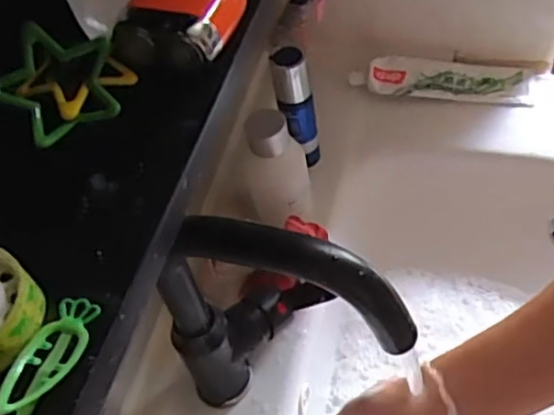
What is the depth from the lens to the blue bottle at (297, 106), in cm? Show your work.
Opposite edges: (285, 45), (309, 167)
Real size across the view ~ 11.9 cm
Size in the image = sqrt((309 - 285)**2 + (167 - 45)**2) = 124 px
Focal length ~ 640 px
Distance from the camera = focal length * real size / size in the image = 640 * 11.9 / 124 = 61.4 cm
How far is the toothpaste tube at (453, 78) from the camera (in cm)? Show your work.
Opposite edges: (351, 73), (530, 88)
Real size across the view ~ 20.2 cm
Size in the image = sqrt((530 - 351)**2 + (88 - 73)**2) = 180 px
Distance from the camera = focal length * real size / size in the image = 640 * 20.2 / 180 = 71.8 cm
